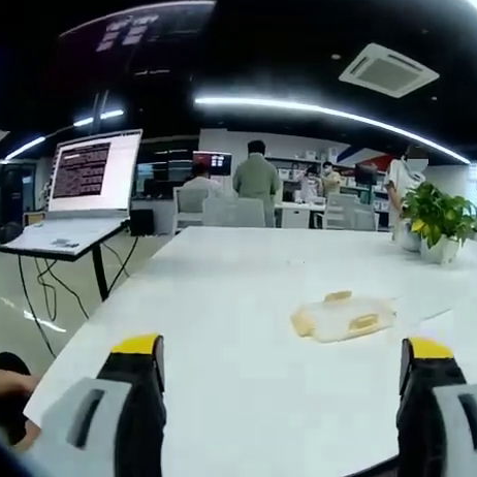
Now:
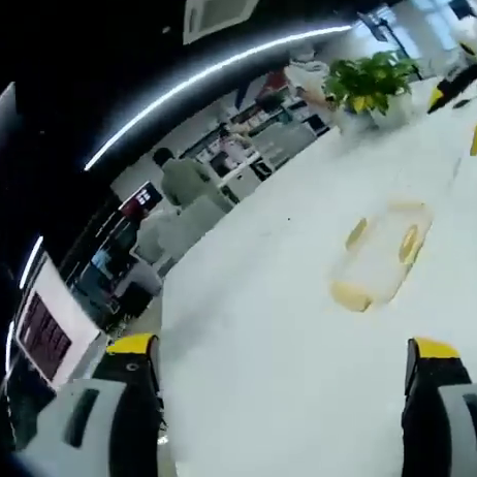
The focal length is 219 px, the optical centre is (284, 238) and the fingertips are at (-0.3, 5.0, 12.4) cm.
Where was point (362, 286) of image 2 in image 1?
[315, 324]
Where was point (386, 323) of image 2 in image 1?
[312, 354]
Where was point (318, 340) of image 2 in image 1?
[260, 331]
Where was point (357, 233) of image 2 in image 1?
[339, 297]
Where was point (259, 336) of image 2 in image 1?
[223, 305]
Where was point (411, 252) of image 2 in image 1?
[363, 329]
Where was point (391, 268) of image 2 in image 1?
[341, 328]
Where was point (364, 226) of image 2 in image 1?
[348, 296]
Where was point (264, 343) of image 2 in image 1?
[223, 310]
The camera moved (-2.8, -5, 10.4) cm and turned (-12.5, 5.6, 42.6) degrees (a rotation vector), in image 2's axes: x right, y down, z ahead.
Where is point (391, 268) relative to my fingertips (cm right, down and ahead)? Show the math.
Same point in image 1: (341, 328)
Lens distortion: significant, but it mostly cancels in the depth
Without the rotation = (341, 328) rotated by (12.5, -5.6, -42.6) degrees = (345, 229)
Shift in x = 345 - 391 = -46 px
Pixels from centre = 345 - 284 = 61 px
Depth = (focal length × move right - pixels from centre × move ahead) / shift = (219 × (-2.8) - 61 × 10.4) / (-46) = (-613.2 - 634.4) / (-46) = -1247.6 / (-46) = 27.1 cm
Right of the camera ≈ 14.6 cm
Down from the camera ≈ 4.2 cm
Offset = (right, down, depth) - fingertips = (14.6, 4.2, 27.1) - (-0.3, 5.0, 12.4) = (14.9, -0.8, 14.7) cm
Is that point where the fingertips would close? no
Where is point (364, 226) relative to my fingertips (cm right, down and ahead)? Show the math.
Same point in image 1: (348, 296)
Lens distortion: small
Without the rotation = (348, 296) rotated by (12.5, -5.6, -42.6) degrees = (331, 202)
Shift in x = 331 - 364 = -33 px
Pixels from centre = 331 - 284 = 47 px
Depth = (focal length × move right - pixels from centre × move ahead) / shift = (219 × (-2.8) - 47 × 10.4) / (-33) = (-613.2 - 488.8) / (-33) = -1102 / (-33) = 33.4 cm
Right of the camera ≈ 12.9 cm
Down from the camera ≈ -1.9 cm
Offset = (right, down, depth) - fingertips = (12.9, -1.9, 33.4) - (-0.3, 5.0, 12.4) = (13.2, -6.9, 21.0) cm
Is that point where the fingertips would close? no
